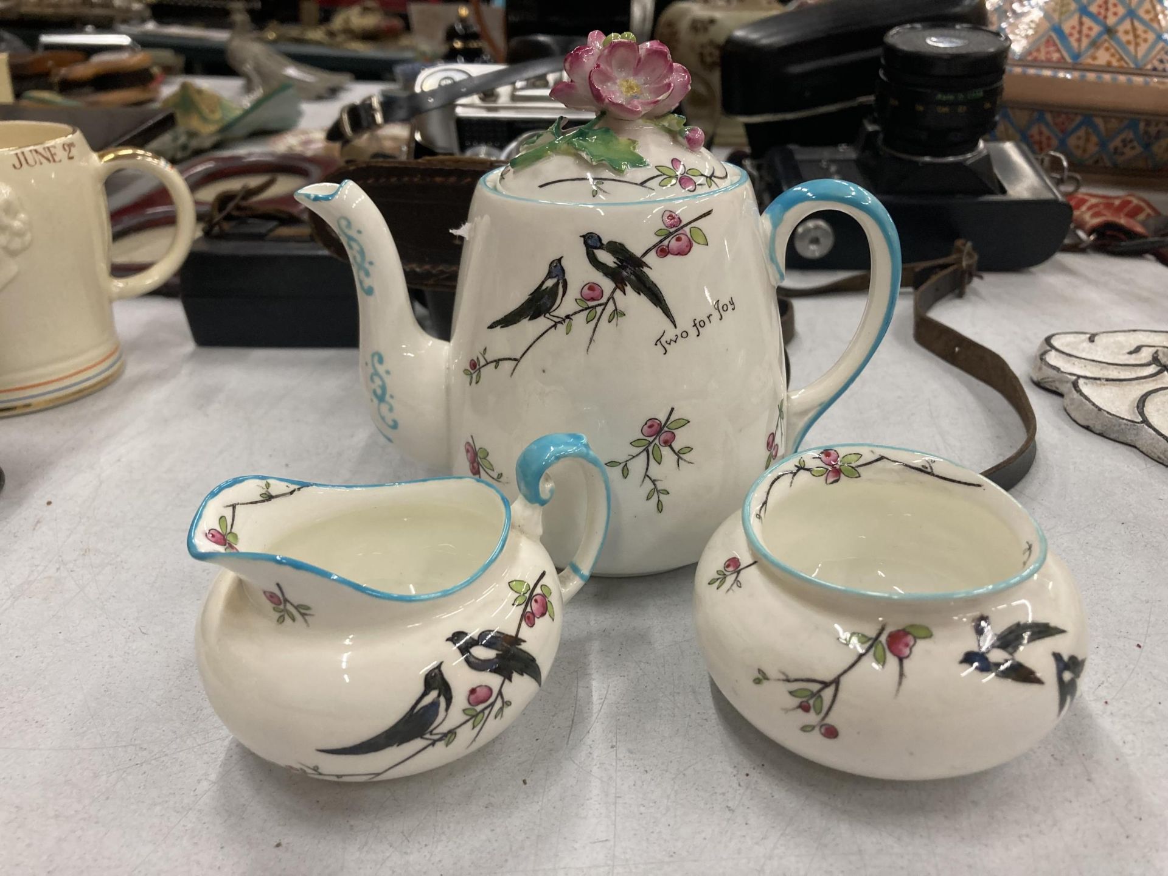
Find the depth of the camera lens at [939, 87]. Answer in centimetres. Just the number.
57.9
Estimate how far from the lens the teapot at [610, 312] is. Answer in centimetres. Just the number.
34.1
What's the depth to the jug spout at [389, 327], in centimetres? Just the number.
38.1
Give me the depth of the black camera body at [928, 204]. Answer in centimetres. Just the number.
59.1
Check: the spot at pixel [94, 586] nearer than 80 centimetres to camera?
Yes.
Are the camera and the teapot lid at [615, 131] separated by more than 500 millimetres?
No.
